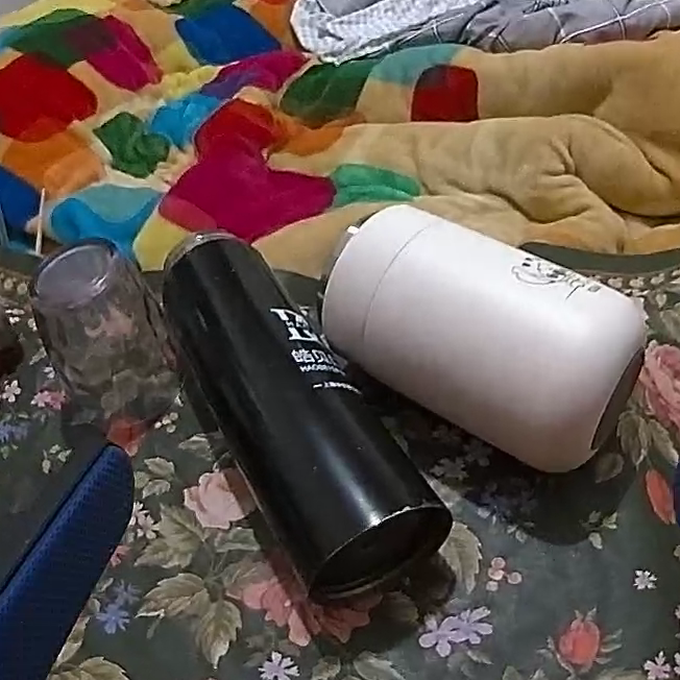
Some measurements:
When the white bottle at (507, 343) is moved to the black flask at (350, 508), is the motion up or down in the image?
Down.
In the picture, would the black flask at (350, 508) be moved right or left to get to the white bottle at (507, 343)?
Right.
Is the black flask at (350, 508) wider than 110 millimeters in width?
No.
